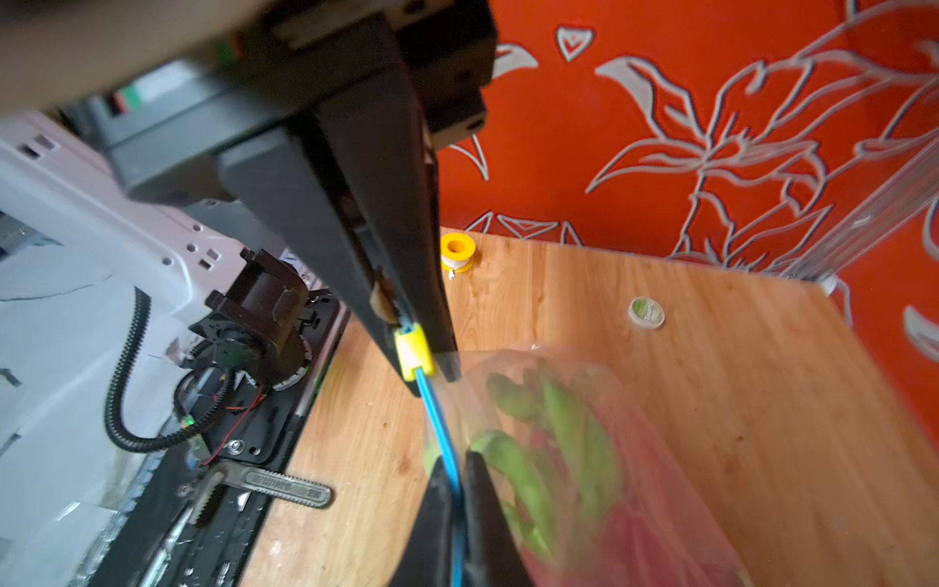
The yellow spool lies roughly 0.435 meters from the fingertips.
